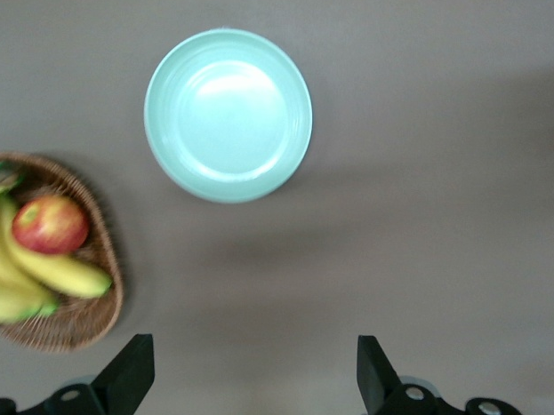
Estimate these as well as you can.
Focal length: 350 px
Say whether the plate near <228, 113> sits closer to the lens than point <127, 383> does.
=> no
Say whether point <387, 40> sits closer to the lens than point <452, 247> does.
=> yes
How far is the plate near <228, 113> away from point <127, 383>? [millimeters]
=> Estimated: 351mm.
